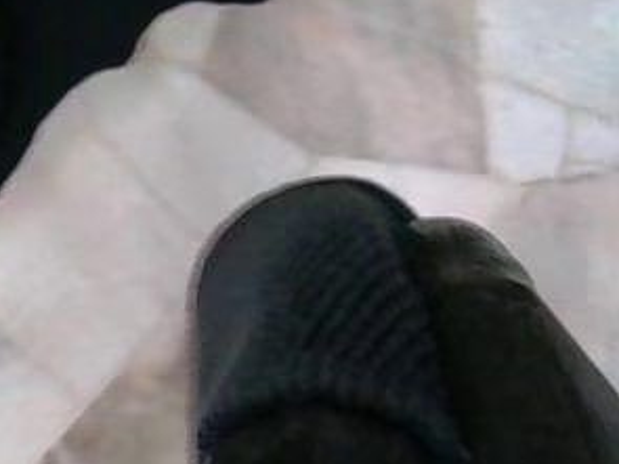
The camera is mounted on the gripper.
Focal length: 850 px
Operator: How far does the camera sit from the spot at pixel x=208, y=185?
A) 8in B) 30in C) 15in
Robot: B
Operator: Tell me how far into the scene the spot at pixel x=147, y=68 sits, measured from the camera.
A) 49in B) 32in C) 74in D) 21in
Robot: B
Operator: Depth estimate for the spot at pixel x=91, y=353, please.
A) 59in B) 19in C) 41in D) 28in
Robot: D
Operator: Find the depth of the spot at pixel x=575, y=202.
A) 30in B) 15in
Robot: A
